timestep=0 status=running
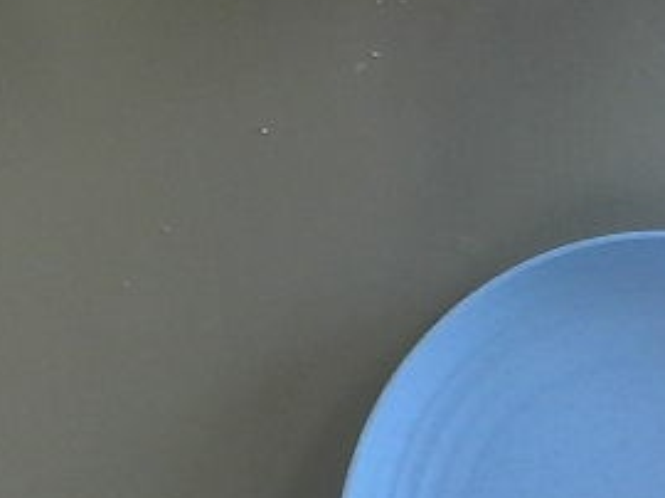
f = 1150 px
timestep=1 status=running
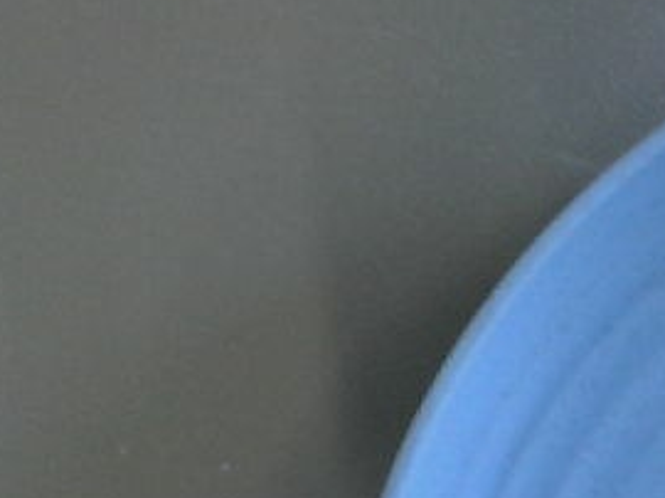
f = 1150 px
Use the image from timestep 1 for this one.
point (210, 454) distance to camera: 17.6 cm.
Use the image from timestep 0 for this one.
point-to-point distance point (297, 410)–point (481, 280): 7.9 cm.
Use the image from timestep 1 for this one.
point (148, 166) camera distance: 17.3 cm.
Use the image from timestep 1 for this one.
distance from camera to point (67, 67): 17.2 cm.
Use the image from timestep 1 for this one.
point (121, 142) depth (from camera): 17.3 cm.
